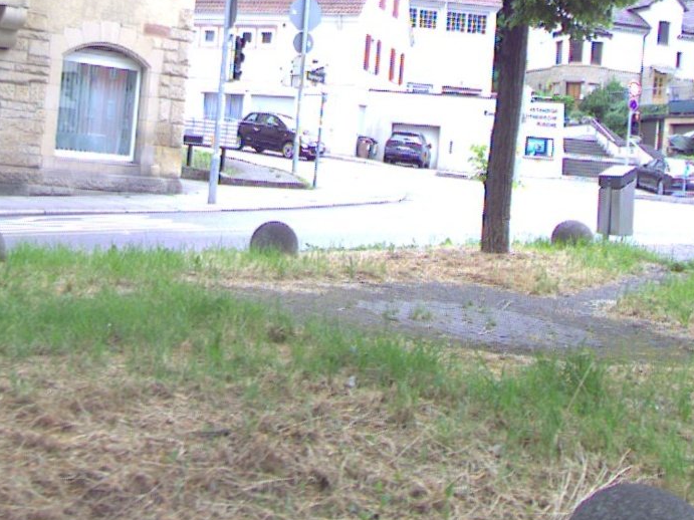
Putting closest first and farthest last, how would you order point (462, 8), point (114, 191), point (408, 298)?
point (408, 298), point (114, 191), point (462, 8)

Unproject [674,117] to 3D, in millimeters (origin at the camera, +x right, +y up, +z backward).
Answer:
(17982, 7809, -58140)

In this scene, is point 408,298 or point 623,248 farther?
point 623,248

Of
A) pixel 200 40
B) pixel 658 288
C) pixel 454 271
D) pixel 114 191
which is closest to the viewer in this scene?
pixel 658 288

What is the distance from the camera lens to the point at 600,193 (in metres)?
13.3

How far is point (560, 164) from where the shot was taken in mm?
46656

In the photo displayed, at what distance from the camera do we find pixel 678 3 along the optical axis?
2836 inches

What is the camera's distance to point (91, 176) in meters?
18.6

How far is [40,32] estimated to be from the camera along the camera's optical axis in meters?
17.5

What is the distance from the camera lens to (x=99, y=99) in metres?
19.2

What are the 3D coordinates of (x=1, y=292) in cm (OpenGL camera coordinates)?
(-207, -20, -574)

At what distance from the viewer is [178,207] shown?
16.0 meters

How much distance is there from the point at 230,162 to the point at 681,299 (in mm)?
18983

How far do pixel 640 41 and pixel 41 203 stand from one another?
6273 cm

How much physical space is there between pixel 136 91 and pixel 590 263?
1150cm

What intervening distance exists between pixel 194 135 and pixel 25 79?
8.43m

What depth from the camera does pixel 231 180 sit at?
74.5 feet

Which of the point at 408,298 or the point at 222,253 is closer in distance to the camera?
the point at 408,298

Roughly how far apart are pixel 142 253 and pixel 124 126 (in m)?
12.0

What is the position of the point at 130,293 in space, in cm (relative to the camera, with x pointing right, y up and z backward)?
(-129, -19, -578)

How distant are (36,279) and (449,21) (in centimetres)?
5891

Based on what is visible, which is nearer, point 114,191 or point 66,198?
point 66,198

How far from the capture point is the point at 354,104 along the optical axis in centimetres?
4572
